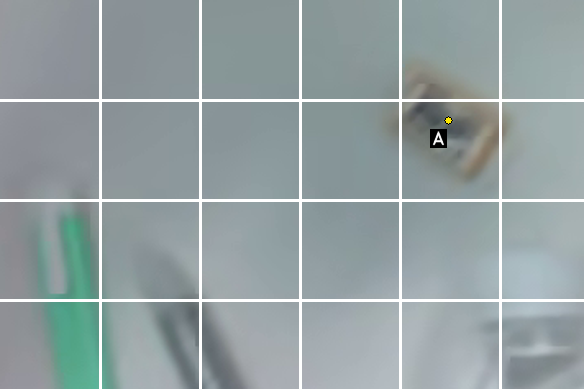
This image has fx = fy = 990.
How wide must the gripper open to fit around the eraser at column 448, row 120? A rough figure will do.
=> 1 in.
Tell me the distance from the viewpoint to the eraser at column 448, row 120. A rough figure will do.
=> 13 in.
